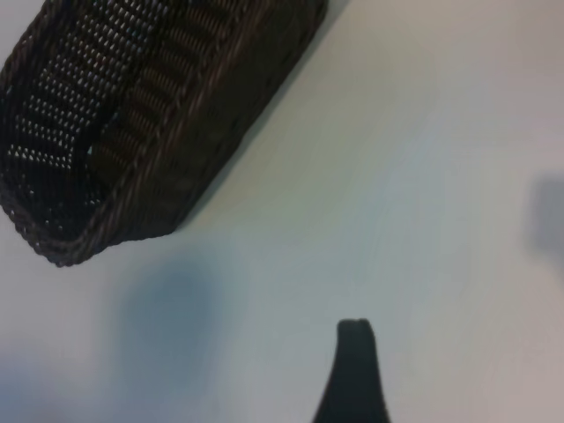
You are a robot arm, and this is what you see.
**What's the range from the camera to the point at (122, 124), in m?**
about 0.456 metres

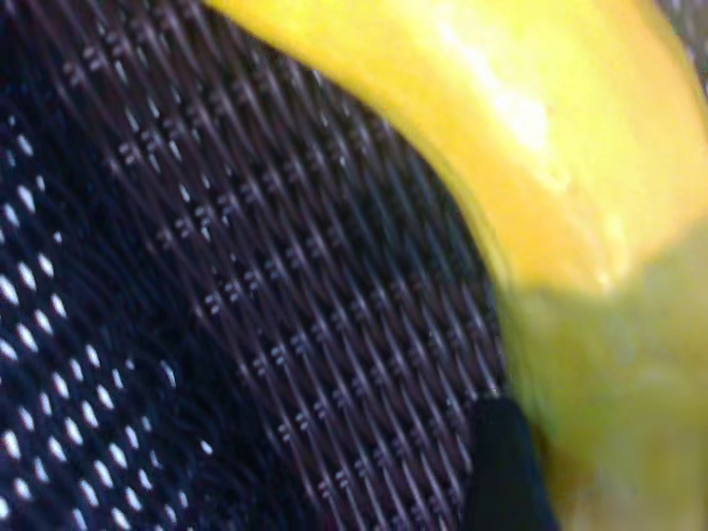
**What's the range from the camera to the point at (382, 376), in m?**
about 0.208 metres

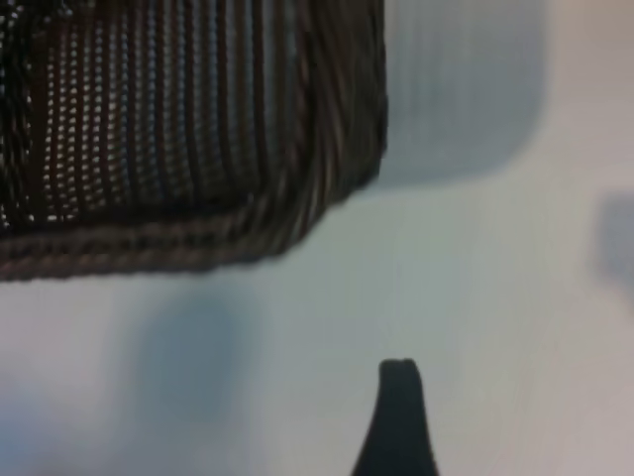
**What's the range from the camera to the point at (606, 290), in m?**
about 0.275 metres

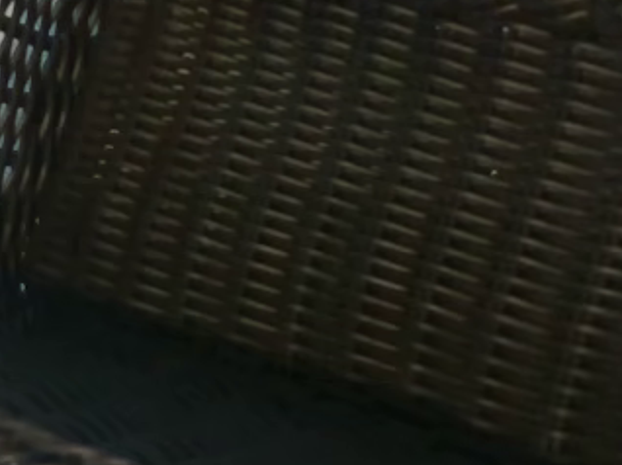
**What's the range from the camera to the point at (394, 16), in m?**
about 0.335 metres

